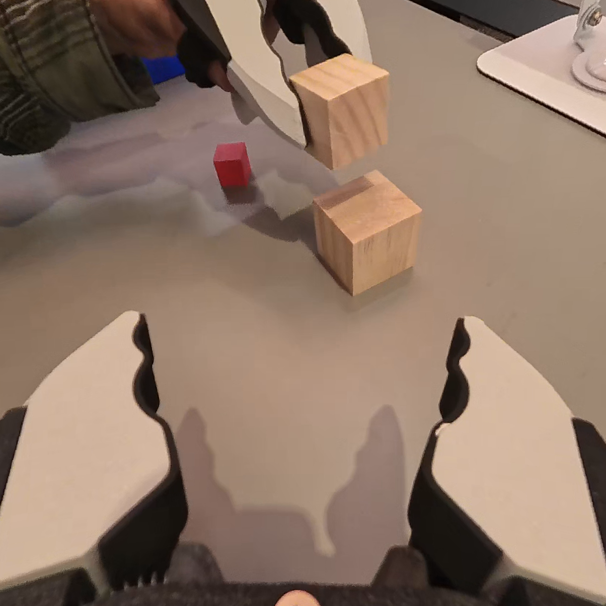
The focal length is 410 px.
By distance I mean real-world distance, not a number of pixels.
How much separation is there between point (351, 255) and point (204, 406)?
0.427ft

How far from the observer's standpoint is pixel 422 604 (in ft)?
0.16

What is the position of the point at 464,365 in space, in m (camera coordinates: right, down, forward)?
(0.039, 0.016, 0.098)

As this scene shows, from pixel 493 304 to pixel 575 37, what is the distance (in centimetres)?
35.5

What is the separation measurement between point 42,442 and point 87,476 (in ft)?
0.05

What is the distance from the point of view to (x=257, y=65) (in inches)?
8.93

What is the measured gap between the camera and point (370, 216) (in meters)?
0.26

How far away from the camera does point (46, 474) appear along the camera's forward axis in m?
0.07

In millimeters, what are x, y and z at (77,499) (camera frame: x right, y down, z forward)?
(-37, 32, 64)

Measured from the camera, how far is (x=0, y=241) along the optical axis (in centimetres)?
36.3

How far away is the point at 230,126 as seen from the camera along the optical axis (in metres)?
0.43

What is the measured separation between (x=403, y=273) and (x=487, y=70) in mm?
279

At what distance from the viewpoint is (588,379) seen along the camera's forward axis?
23.0 centimetres

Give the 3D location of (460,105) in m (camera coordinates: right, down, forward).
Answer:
(0.151, -0.187, 0.410)

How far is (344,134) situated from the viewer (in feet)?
0.74

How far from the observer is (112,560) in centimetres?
5.8
